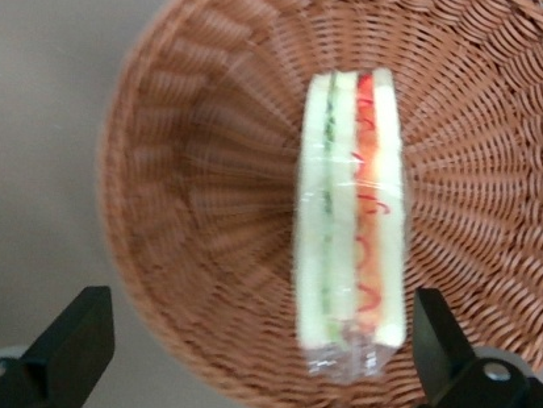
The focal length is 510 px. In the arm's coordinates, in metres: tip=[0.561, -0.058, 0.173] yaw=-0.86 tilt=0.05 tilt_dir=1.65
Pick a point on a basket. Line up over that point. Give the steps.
Basket: pixel (516, 137)
Where the gripper would land: (295, 180)
Offset right in the image ~ 0.136 m
Offset up in the image ~ 0.026 m
Image right, in the arm's axes = (cos(yaw), sin(yaw)) = (cos(-0.86), sin(-0.86)) = (0.652, -0.758)
Image up, in the arm's axes = (-sin(yaw), cos(yaw)) = (0.758, 0.652)
Move = offset right * image right + offset up * image up = 0.136 * (0.652, -0.758) + 0.026 * (0.758, 0.652) = (0.108, -0.086) m
New position = tip + move = (0.561, -0.058) + (0.108, -0.086) = (0.669, -0.144) m
Distance to move = sqrt(0.108**2 + (-0.086)**2) = 0.138 m
Already lined up (within 0.02 m)? 0.138 >= 0.02, so no
